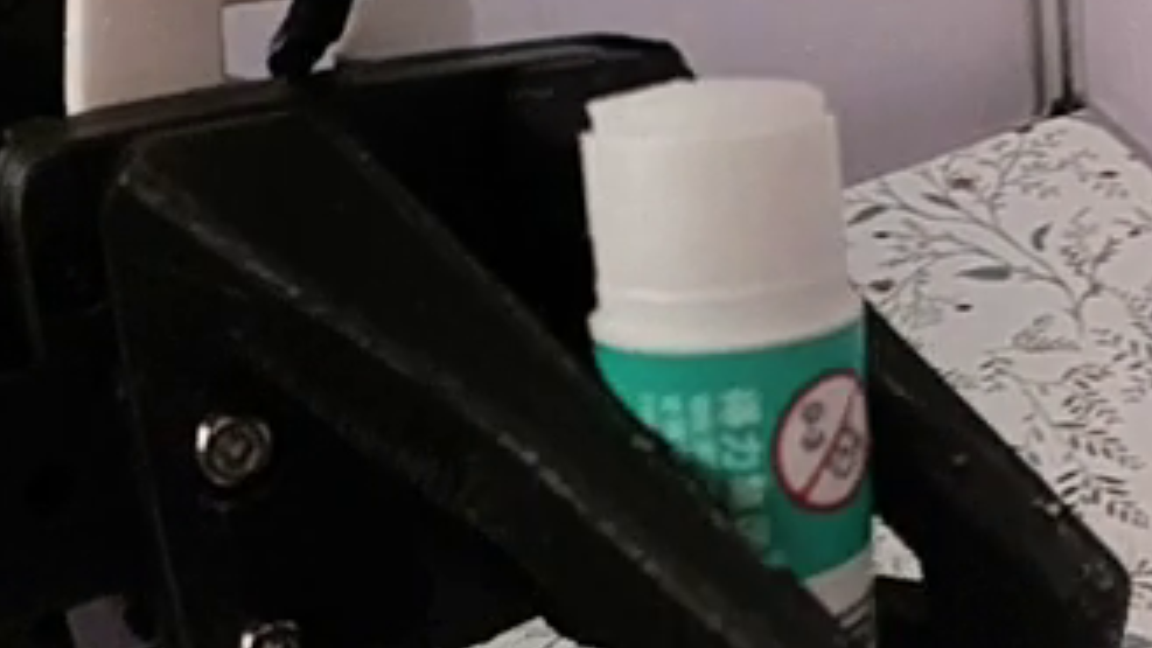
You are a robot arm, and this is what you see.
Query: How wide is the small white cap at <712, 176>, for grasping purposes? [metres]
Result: The small white cap at <712, 176> measures 0.017 m across.
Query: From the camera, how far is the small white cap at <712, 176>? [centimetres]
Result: The range from the camera to the small white cap at <712, 176> is 7.6 cm.
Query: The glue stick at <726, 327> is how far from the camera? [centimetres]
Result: The depth of the glue stick at <726, 327> is 7.7 cm.
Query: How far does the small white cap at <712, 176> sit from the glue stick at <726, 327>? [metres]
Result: In the real scene, the glue stick at <726, 327> and the small white cap at <712, 176> are separated by 0.010 m, point to point.
